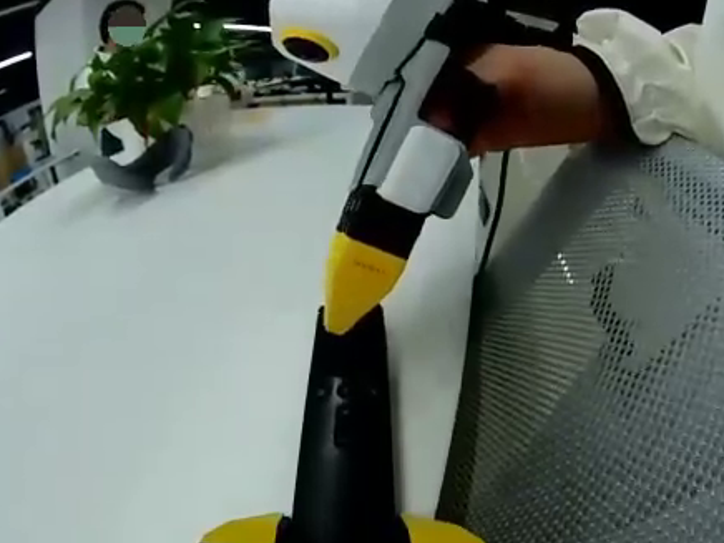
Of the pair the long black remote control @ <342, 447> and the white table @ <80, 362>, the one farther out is the white table.
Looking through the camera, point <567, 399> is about 0.125 m away.
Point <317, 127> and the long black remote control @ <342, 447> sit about 0.827 m from each other.
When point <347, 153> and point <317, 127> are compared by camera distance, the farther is point <317, 127>.
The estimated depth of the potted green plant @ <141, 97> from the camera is 0.453 m.
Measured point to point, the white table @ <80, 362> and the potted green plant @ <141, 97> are 0.486 m apart.
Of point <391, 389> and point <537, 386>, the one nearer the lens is point <537, 386>.
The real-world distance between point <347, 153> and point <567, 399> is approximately 0.522 m.
